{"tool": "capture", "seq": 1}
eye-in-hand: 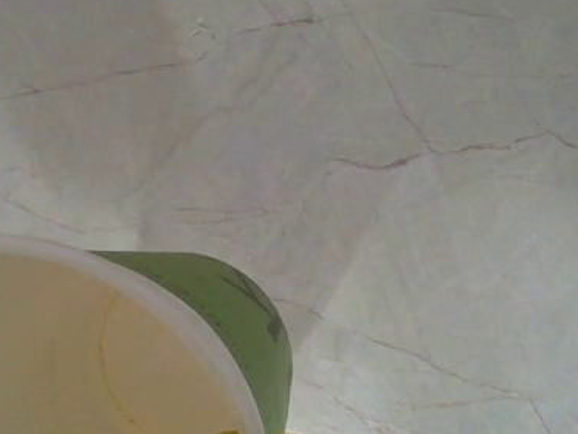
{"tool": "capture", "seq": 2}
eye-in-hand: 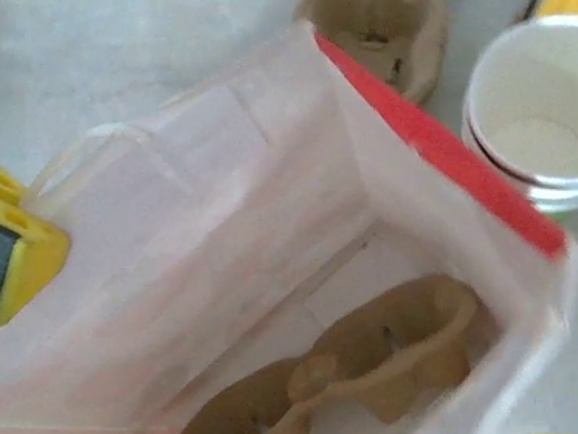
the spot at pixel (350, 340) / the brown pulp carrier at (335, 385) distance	0.066m
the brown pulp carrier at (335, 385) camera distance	0.336m
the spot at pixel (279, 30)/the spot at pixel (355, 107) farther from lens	the spot at pixel (279, 30)
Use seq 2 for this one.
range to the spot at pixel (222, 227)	0.272m
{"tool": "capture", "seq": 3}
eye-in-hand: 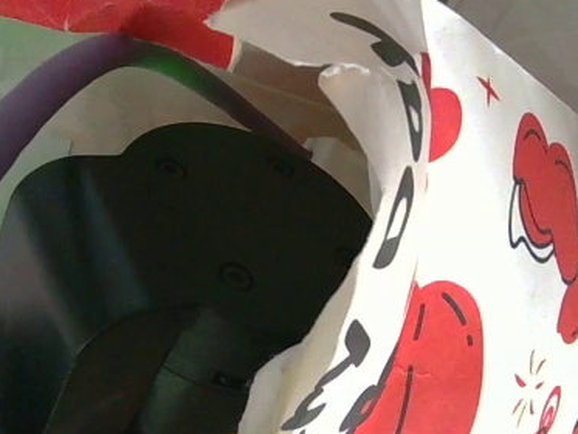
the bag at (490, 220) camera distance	0.147m
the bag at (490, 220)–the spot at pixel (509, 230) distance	0.011m
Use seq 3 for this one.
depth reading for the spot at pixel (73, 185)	0.099m
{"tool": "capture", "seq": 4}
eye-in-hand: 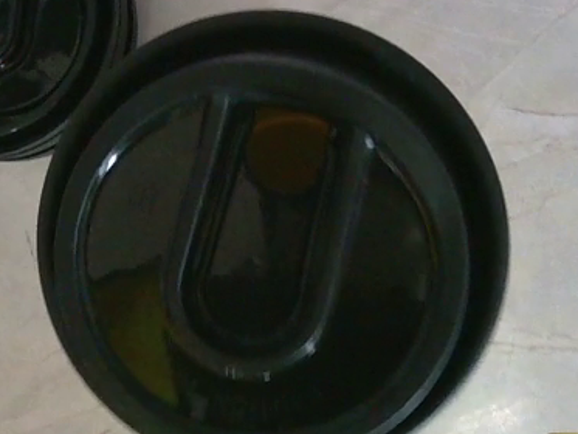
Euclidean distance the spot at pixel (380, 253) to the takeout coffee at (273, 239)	0.017m
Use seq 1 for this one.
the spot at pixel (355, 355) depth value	0.206m
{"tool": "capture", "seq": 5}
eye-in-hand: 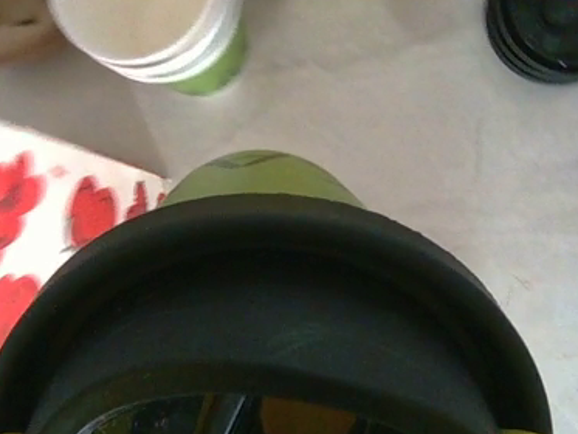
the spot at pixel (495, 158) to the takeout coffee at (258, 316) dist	0.367m
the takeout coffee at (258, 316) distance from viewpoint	0.071m
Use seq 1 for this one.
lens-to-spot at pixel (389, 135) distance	0.198m
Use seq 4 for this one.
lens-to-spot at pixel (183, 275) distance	0.102m
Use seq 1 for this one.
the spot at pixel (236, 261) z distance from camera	0.206m
